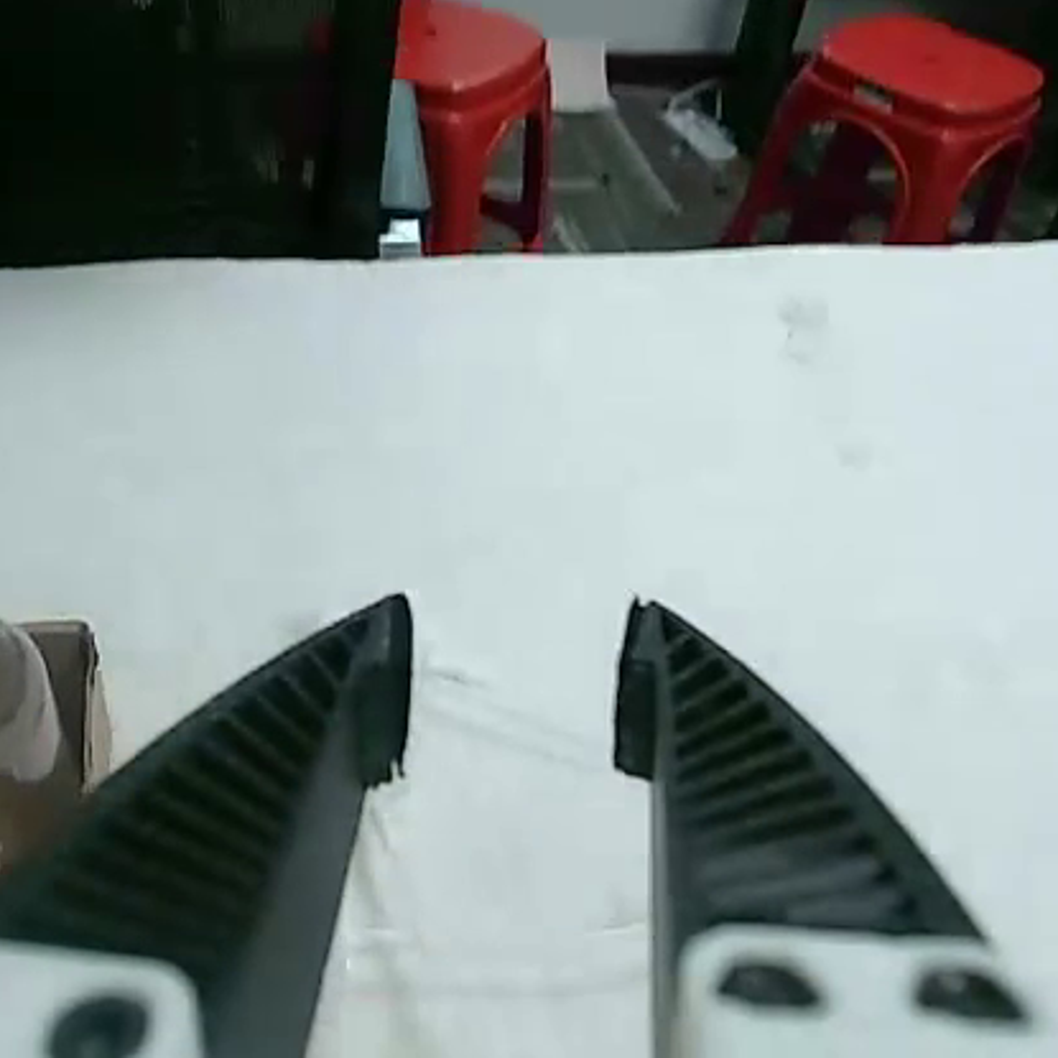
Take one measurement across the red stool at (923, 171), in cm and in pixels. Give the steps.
Real size ~ 36.1 cm
Endpoints: (779, 111), (1005, 206)
Apparent size = sqrt((1005 - 779)**2 + (206 - 111)**2) = 245 px
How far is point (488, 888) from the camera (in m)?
0.30
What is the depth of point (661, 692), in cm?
11.8
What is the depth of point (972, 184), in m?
1.61
